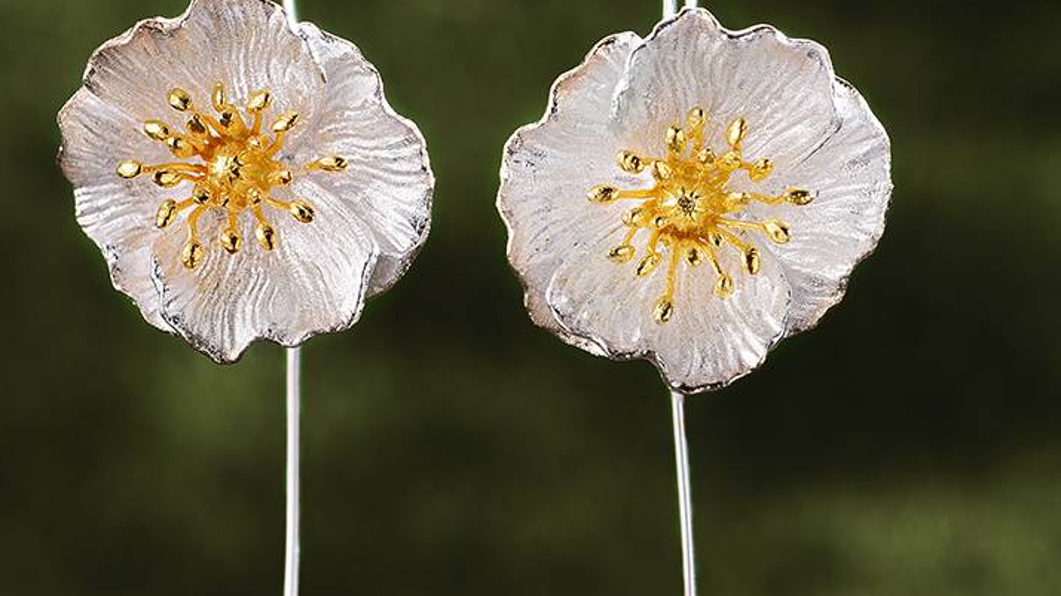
Input: Judging by the image, how wide do you think the flower center located at (226, 168) is?
Output: ~1.0 cm
Input: how far between the flower center located at (226, 168) and the curved ear hook located at (291, 15)
Output: ~0.8 cm
